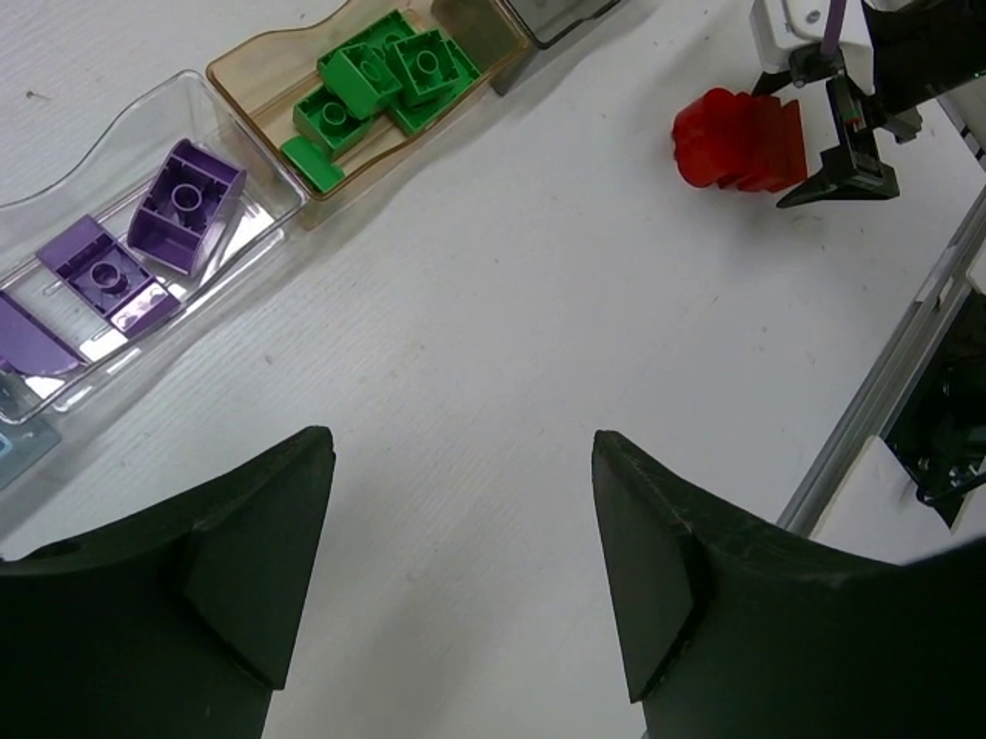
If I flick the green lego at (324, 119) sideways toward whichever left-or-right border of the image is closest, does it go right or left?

left

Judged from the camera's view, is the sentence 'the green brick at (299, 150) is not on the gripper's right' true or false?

true

